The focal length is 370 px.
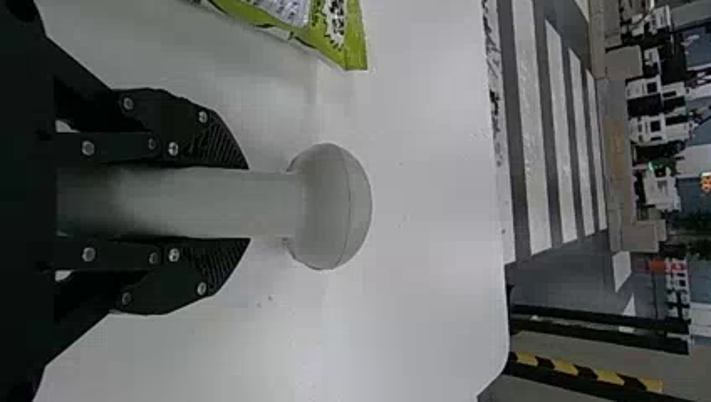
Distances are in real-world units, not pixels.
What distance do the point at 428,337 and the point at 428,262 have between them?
0.075 m

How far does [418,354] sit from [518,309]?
2332mm

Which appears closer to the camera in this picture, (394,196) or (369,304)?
(369,304)

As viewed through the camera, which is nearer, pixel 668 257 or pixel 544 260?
pixel 544 260

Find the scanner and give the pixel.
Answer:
(327, 206)

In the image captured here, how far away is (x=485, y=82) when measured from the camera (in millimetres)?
505

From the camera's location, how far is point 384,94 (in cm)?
33.9

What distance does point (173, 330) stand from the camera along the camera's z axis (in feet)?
0.621

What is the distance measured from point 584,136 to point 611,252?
6.669 feet

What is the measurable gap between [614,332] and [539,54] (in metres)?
2.611

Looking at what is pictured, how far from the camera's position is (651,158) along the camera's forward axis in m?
8.121

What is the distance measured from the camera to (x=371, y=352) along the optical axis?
0.300m

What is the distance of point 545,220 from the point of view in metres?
3.164

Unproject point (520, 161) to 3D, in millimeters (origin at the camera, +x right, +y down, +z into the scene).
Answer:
(1224, -291, 2789)

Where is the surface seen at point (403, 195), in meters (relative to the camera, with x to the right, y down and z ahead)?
(0.040, -0.004, 0.348)

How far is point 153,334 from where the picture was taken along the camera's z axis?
0.182 metres

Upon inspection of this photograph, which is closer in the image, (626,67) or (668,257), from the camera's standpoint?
(626,67)

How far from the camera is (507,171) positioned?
8.406ft
